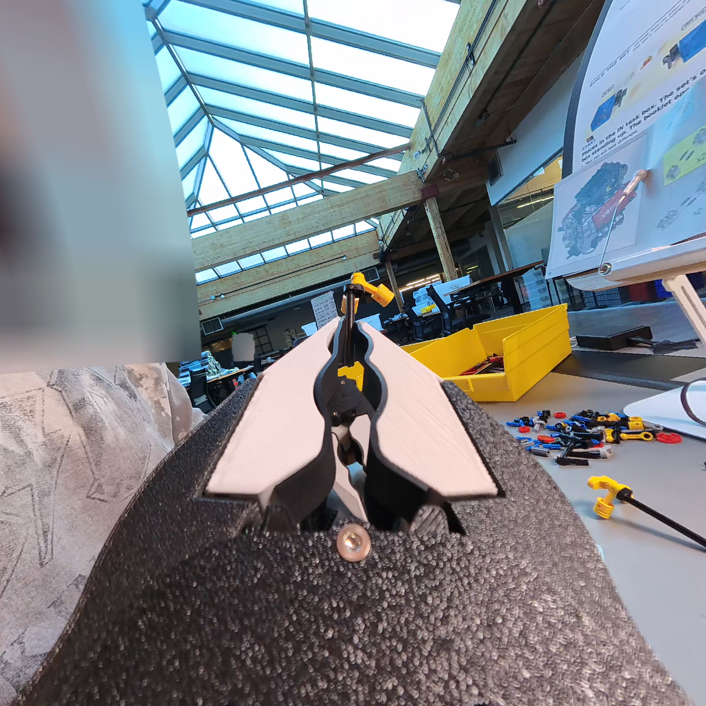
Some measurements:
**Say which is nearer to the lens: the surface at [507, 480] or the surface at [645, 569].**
surface at [507, 480]

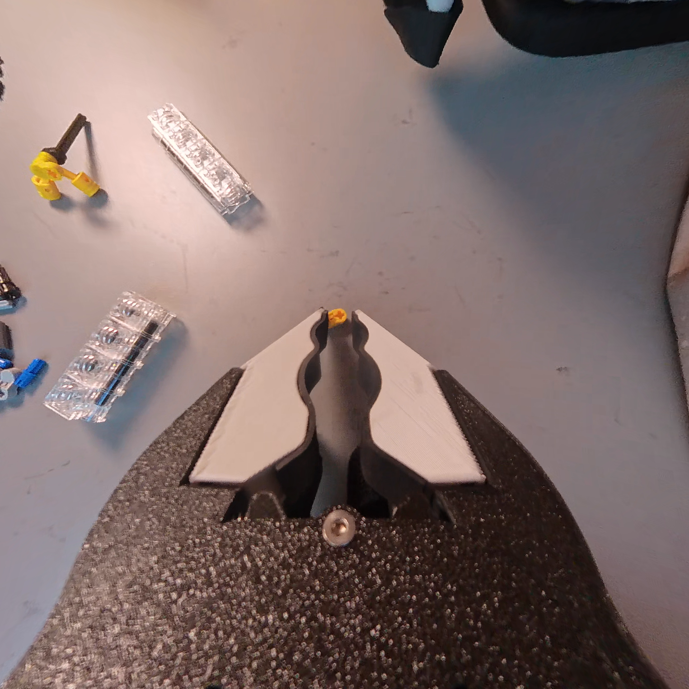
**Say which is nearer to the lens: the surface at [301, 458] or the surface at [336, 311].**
surface at [301, 458]

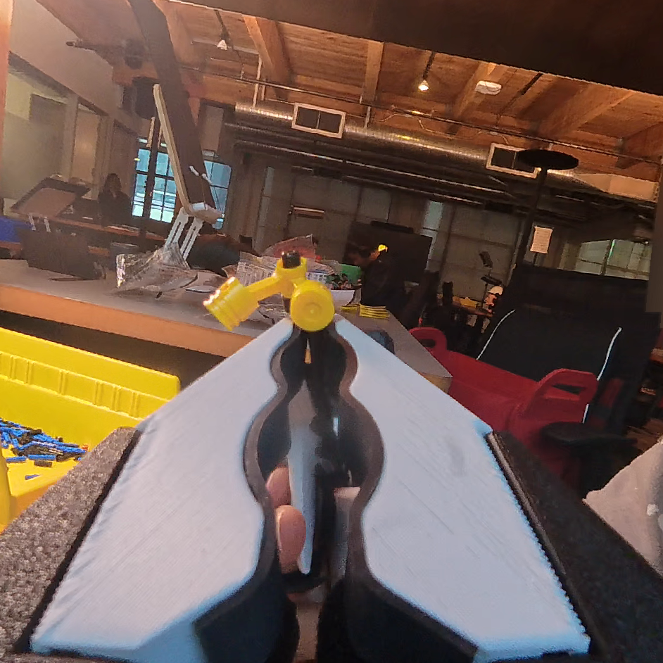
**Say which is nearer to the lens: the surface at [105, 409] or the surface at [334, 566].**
surface at [334, 566]

